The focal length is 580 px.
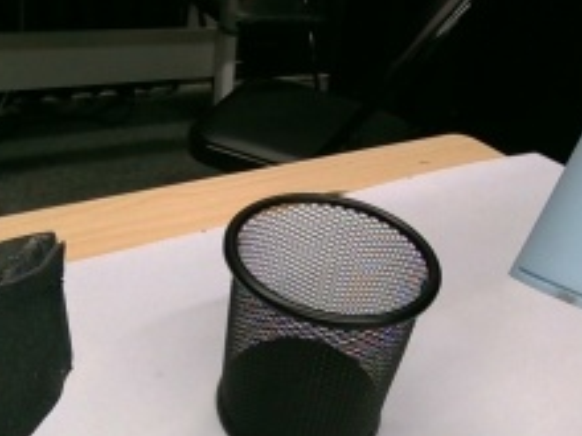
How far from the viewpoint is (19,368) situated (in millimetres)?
76

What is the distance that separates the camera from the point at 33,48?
1.551 metres

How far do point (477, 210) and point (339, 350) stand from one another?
1.021 feet

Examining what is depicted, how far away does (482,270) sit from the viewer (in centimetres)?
41.1

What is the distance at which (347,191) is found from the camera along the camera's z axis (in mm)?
483

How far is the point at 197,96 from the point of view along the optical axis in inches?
91.32

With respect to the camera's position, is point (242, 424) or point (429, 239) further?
point (429, 239)

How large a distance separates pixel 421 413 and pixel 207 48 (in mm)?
1654

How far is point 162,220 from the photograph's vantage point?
45.4 cm

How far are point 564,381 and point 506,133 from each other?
67.3 centimetres

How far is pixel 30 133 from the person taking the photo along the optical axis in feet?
6.172

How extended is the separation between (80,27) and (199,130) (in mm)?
993

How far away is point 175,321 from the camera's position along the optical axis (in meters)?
0.331

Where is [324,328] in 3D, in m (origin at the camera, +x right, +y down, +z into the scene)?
(0.012, 0.040, 0.206)

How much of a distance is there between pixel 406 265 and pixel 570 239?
0.108 m

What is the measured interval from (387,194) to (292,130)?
24.67 inches

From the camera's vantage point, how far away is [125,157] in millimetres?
1836

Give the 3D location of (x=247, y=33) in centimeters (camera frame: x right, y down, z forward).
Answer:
(-15.9, -68.2, 217.4)

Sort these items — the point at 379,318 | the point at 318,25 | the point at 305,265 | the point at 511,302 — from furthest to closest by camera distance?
the point at 318,25
the point at 511,302
the point at 305,265
the point at 379,318

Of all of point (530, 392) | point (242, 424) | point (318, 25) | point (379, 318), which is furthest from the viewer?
point (318, 25)

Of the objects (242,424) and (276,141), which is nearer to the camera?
(242,424)

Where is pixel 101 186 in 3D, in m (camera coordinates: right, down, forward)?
(-0.540, -0.089, 1.671)

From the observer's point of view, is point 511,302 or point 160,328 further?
point 511,302
